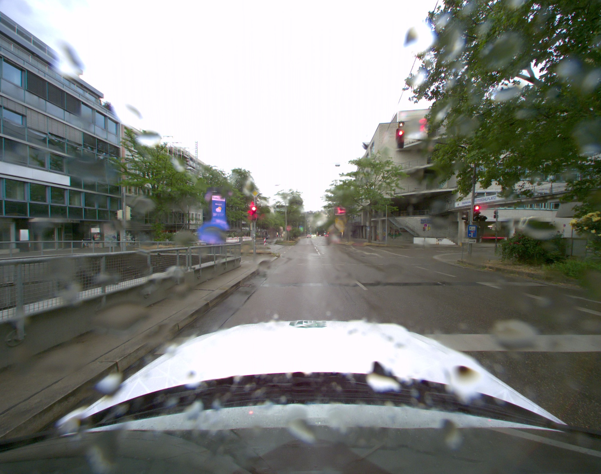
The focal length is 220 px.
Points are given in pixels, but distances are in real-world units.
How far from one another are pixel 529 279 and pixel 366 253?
40.6ft

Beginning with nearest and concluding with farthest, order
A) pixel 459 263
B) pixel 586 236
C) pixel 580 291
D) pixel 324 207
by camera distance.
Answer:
pixel 580 291
pixel 586 236
pixel 459 263
pixel 324 207

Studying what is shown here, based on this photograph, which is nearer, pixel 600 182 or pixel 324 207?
pixel 600 182

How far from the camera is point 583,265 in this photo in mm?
6842

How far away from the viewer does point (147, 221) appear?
111ft

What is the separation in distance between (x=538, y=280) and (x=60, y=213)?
34.2m

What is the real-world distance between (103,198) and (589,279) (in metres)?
40.6

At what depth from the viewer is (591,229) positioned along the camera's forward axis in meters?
6.96

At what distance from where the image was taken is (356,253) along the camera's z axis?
20.5 metres

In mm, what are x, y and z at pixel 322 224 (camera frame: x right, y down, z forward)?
(3284, -2028, 42176)

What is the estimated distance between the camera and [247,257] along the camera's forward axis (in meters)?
16.1

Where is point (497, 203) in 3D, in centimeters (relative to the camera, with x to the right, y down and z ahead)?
(1972, -328, 2304)

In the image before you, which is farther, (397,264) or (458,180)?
(458,180)

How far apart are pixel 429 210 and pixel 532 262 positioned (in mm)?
31127

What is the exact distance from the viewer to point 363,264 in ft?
39.6

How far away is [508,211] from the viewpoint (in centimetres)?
3292

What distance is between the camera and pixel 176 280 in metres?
5.51

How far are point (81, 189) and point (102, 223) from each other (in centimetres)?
460

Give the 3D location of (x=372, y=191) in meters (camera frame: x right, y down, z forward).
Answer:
(9.21, -5.89, 30.59)

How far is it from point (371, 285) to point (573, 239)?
12.9 metres

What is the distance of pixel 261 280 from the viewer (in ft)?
26.1

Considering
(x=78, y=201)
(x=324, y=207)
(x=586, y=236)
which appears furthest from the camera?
(x=324, y=207)
